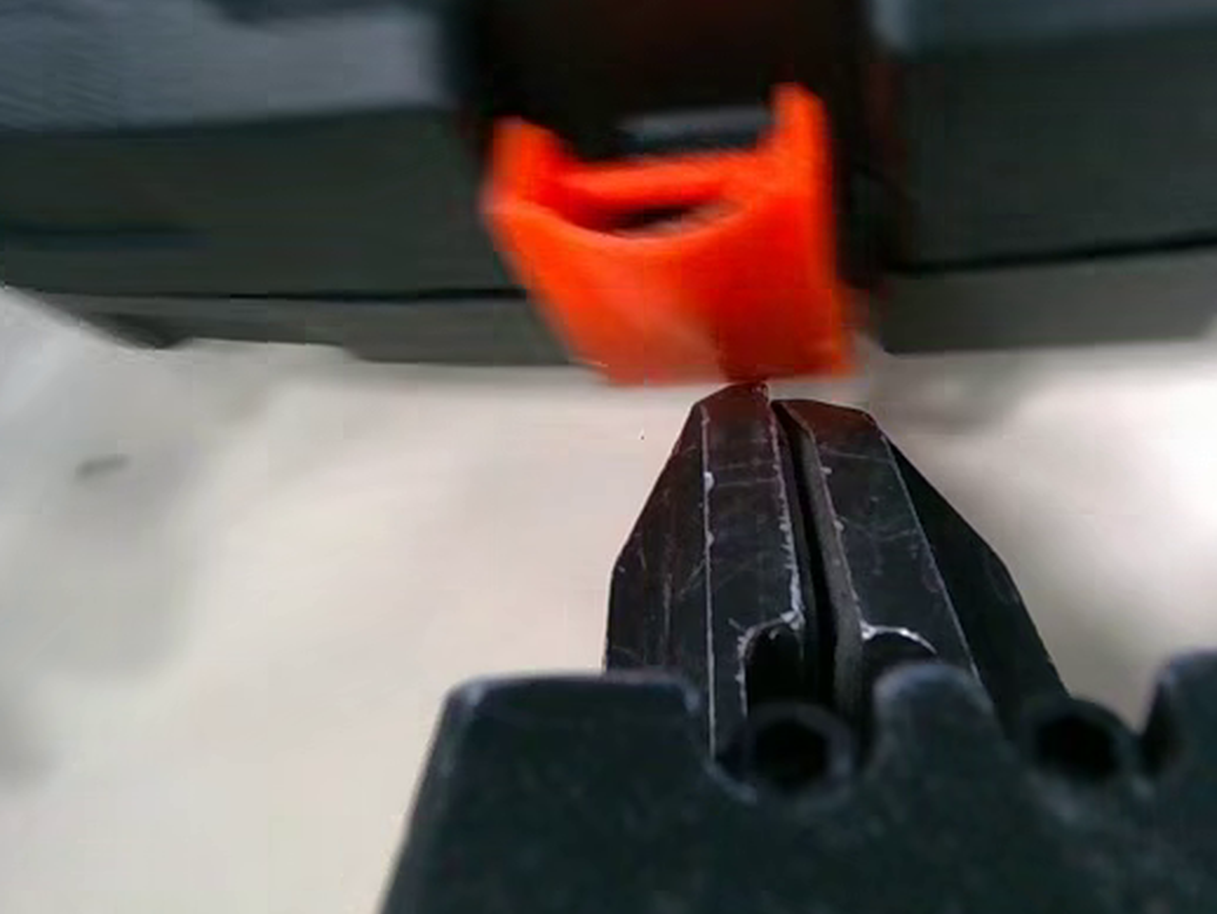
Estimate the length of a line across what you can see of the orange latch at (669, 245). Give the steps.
Real size ~ 2.9 cm
Edge pixels: (511, 263), (833, 227)
Apparent size = sqrt((833 - 511)**2 + (263 - 227)**2) = 324 px
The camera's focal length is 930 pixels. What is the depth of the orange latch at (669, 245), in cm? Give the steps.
Distance from the camera = focal length * real size / apparent size = 930 * 2.9 / 324 = 8.3 cm
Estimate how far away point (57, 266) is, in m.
0.114
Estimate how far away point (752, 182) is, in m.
0.078
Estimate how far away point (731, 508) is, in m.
0.079
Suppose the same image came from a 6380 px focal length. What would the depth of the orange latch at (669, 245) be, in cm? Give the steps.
Distance from the camera = focal length * real size / apparent size = 6380 * 2.9 / 324 = 57.1 cm
